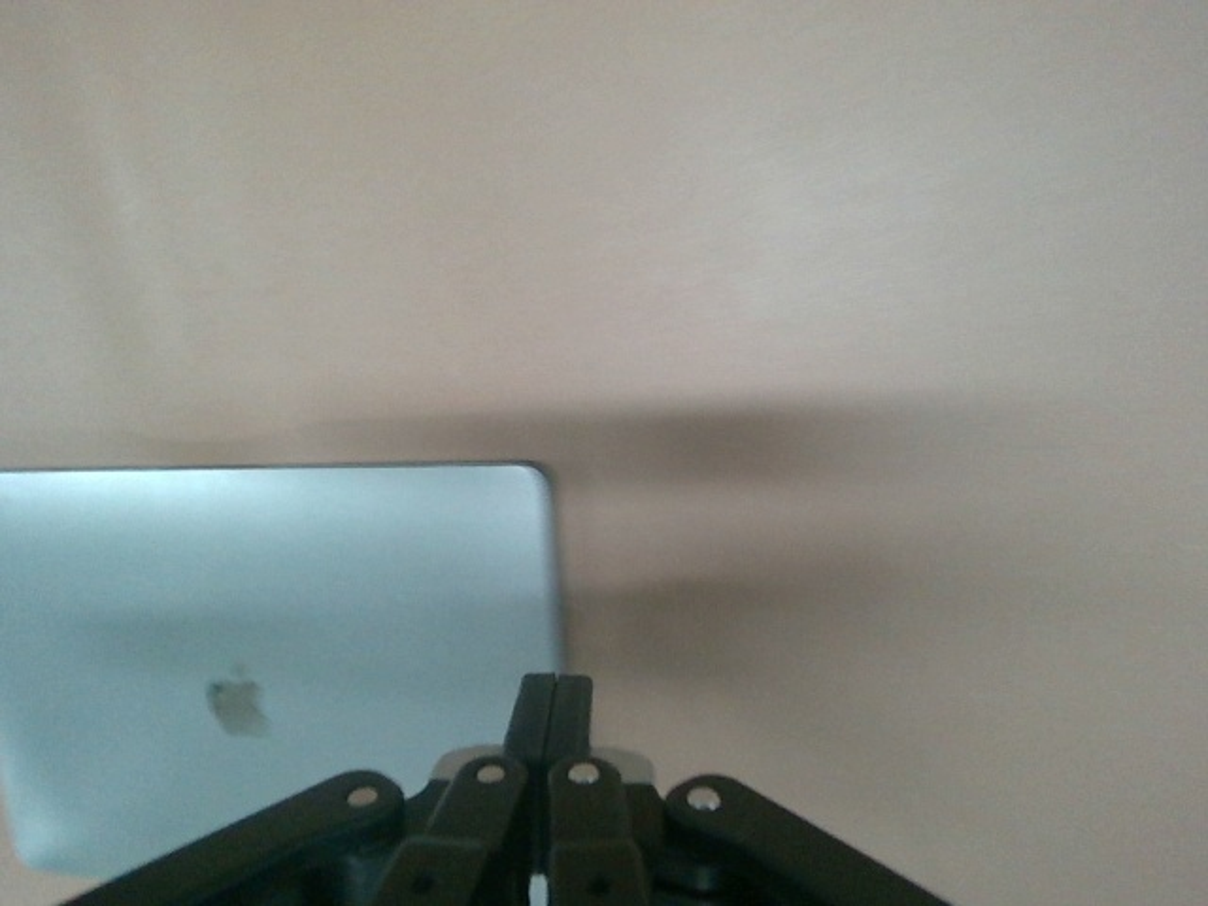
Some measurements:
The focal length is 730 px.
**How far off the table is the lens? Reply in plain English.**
The lens's height over the table is 273 millimeters.

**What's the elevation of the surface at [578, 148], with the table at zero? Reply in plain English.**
The surface at [578, 148] is 0 millimeters above the table.

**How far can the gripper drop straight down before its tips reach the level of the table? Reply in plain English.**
The tool tip's height over the table is 128 millimeters.

